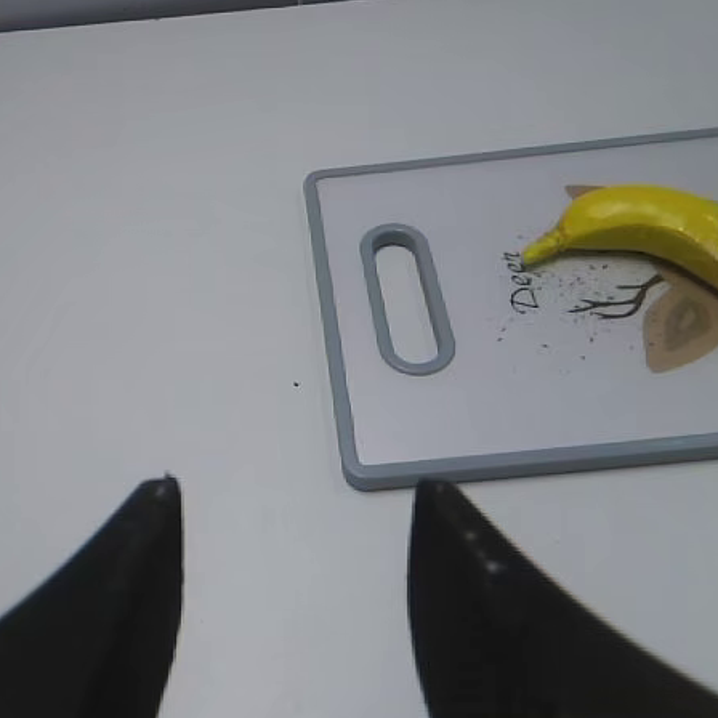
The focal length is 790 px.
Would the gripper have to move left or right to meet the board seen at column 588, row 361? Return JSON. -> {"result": "right"}
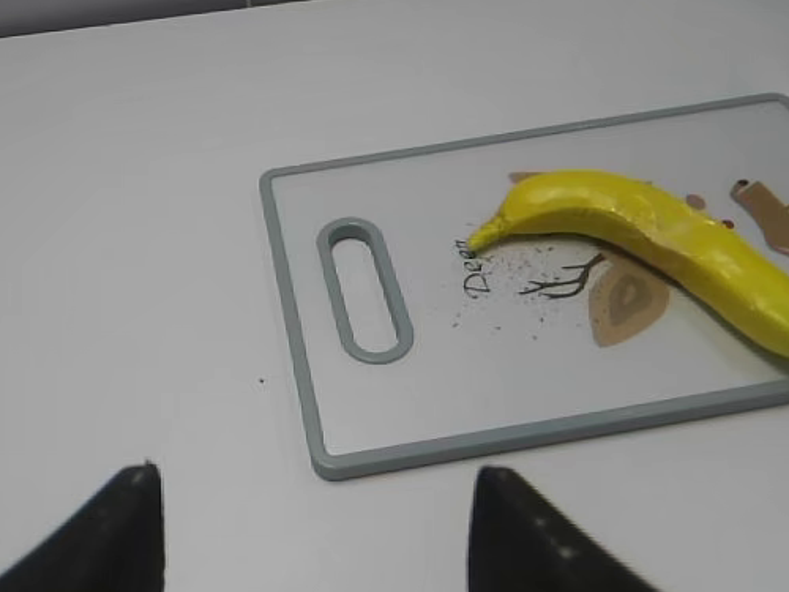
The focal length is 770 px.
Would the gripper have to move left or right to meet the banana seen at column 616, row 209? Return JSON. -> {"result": "right"}
